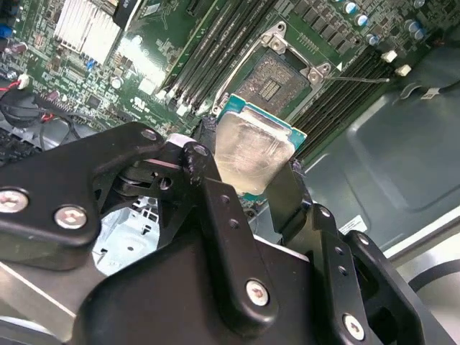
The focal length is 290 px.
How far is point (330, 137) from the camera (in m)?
0.300
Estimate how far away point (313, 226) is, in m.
0.107
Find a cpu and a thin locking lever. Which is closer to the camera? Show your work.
Cpu: pixel (252, 148), depth ~ 14.4 cm
Thin locking lever: pixel (359, 80), depth ~ 26.3 cm
Depths: 14.4 < 26.3
Closer: cpu
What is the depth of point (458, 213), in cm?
16.1
